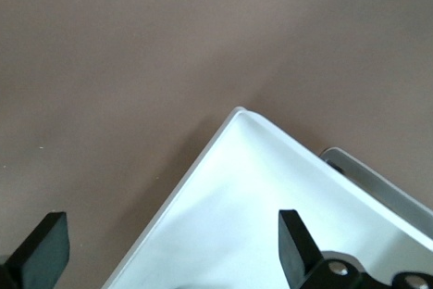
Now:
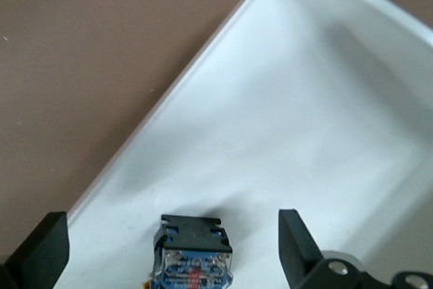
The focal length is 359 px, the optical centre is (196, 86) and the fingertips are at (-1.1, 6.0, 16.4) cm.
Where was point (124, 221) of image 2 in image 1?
out of view
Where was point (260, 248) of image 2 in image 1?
out of view
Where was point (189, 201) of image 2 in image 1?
[187, 281]
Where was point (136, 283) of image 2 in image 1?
out of view
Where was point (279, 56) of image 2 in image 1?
[246, 178]
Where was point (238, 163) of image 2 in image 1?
[222, 253]
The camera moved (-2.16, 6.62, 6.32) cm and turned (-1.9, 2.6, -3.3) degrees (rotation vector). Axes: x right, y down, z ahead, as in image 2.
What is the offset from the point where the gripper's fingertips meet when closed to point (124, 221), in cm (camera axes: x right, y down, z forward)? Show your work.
Same point in image 1: out of view, so can't triangulate
Estimated depth ≈ 18.6 cm
Right of the camera = (x - centre x) × depth / focal length = (124 - 196) × 18.6 / 359 = -3.7 cm
Down from the camera = (y - centre y) × depth / focal length = (221 - 86) × 18.6 / 359 = 7.0 cm
Offset = (right, down, depth) - fingertips = (-3.7, 7.0, 18.6) - (-1.1, 6.0, 16.4) = (-2.6, 1.0, 2.2) cm
Between the fingers? no
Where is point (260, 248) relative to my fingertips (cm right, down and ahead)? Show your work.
Same point in image 1: out of view, so can't triangulate
Estimated depth ≈ 20.0 cm
Right of the camera = (x - centre x) × depth / focal length = (260 - 196) × 20.0 / 359 = 3.6 cm
Down from the camera = (y - centre y) × depth / focal length = (248 - 86) × 20.0 / 359 = 9.0 cm
Offset = (right, down, depth) - fingertips = (3.6, 9.0, 20.0) - (-1.1, 6.0, 16.4) = (4.7, 3.0, 3.6) cm
Between the fingers? no
